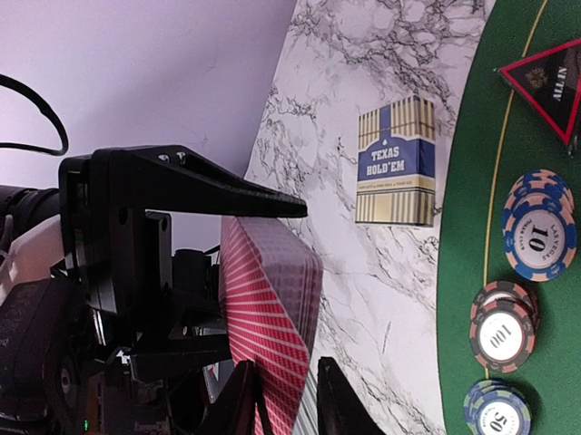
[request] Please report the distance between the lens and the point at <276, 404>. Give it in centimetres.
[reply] ~8.2 cm.
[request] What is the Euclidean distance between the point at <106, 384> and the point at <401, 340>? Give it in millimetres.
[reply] ~3553 mm.
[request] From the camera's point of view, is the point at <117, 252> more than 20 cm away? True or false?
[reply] False.
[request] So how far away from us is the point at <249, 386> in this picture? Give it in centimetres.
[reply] ~8.1 cm.
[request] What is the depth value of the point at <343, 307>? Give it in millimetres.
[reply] ~279 mm.
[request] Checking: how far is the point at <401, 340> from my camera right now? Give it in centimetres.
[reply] ~21.0 cm.
